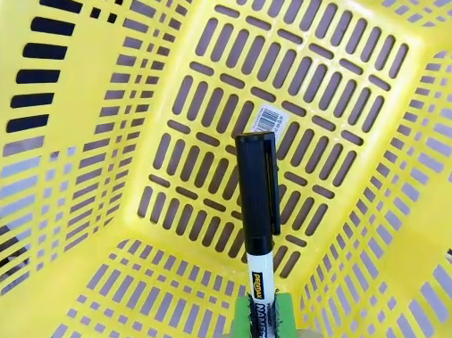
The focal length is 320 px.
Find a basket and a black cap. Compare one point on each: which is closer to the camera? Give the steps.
Basket: pixel (104, 267), depth: about 25.6 cm
Black cap: pixel (256, 146), depth: about 11.5 cm
Depths: 11.5 < 25.6
Answer: black cap
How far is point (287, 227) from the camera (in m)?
0.29
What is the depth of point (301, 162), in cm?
27.0
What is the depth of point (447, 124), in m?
0.18
